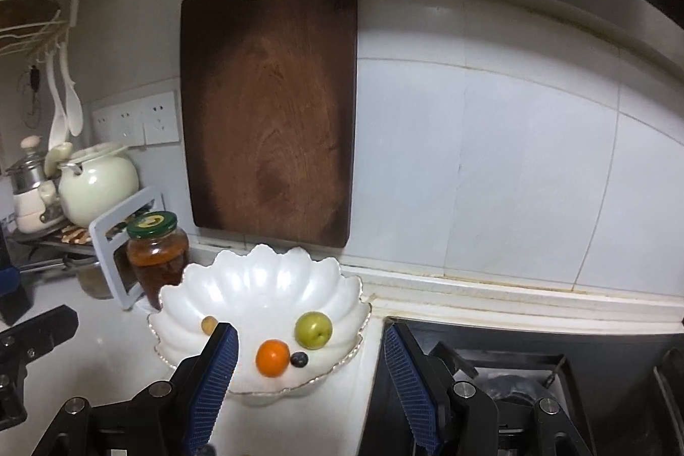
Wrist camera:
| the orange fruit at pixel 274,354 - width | 38 millimeters. |
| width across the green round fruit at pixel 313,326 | 46 millimeters. |
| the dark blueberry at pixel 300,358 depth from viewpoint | 362 millimeters. |
